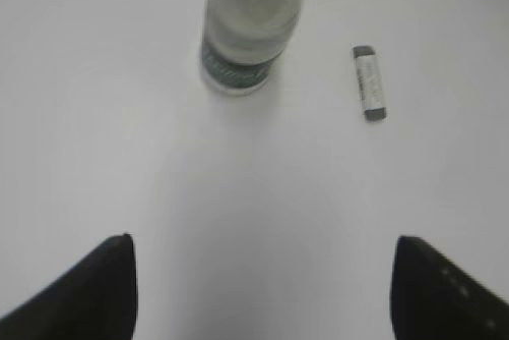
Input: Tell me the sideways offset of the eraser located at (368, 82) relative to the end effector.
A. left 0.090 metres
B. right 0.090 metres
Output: B.
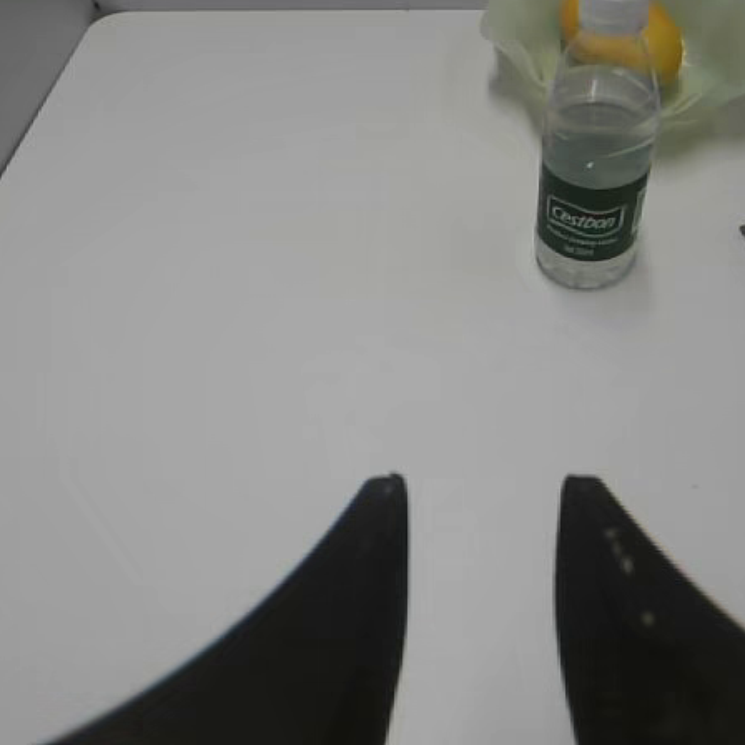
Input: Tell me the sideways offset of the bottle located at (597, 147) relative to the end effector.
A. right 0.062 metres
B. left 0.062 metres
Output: A.
